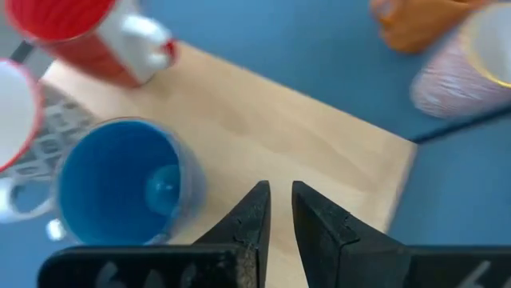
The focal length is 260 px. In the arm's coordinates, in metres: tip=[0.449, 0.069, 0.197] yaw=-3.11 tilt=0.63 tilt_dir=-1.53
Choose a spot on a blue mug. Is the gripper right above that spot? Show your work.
Blue mug: pixel (120, 190)
Where the gripper would land: (270, 208)
Gap right in the picture ≈ -0.128 m
Gap up in the picture ≈ 0.013 m
Picture right, in the arm's axes = (cos(yaw), sin(yaw)) = (cos(-3.11), sin(-3.11)) = (-1.000, -0.032)
Picture up, in the arm's axes = (-sin(yaw), cos(yaw)) = (0.032, -1.000)
Move = gap right × picture right + gap up × picture up = -0.128 × (-1.000, -0.032) + 0.013 × (0.032, -1.000) = (0.128, -0.009) m
Goal = tip + move = (0.449, 0.069) + (0.128, -0.009) = (0.577, 0.060) m
Distance to move = √(0.128² + (-0.009)²) = 0.128 m
Lined up (within 0.02 m)? 0.128 ≥ 0.02, so no
